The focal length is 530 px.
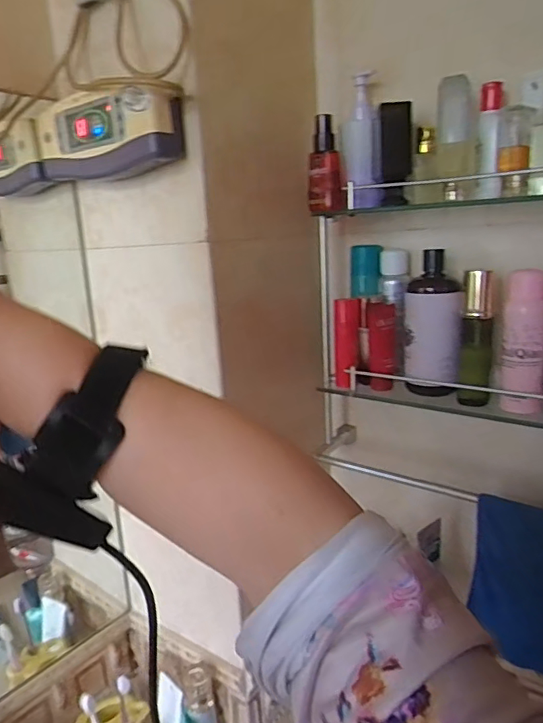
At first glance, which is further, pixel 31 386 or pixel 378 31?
pixel 378 31

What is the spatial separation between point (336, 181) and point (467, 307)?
0.229m

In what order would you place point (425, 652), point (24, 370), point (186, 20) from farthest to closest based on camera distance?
point (186, 20) → point (24, 370) → point (425, 652)

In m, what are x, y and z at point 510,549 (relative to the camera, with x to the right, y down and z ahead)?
(0.289, 0.228, 0.643)

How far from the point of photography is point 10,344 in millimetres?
246

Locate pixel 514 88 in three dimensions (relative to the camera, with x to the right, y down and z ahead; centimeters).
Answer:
(29.4, -33.0, 64.2)

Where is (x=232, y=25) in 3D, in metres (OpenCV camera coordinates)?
(-0.045, -0.382, 0.603)

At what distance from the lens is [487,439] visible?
669mm

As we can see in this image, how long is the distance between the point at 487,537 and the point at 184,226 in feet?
1.754

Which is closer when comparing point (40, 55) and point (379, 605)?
point (379, 605)

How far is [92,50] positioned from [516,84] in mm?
530

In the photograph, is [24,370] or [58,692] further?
[58,692]

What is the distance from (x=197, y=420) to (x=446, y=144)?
0.491 m

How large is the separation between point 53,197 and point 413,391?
58.9 cm

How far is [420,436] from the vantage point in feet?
2.537

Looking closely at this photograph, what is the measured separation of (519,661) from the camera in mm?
678

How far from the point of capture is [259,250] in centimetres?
70.8

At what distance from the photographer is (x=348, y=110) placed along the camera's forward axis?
75.0 cm

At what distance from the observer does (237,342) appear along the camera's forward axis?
741 millimetres

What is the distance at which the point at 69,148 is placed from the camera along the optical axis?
66.7 cm

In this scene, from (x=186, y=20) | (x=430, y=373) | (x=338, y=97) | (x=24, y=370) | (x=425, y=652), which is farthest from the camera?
(x=338, y=97)

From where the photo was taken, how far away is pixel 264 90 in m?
0.654

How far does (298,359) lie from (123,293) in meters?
0.264
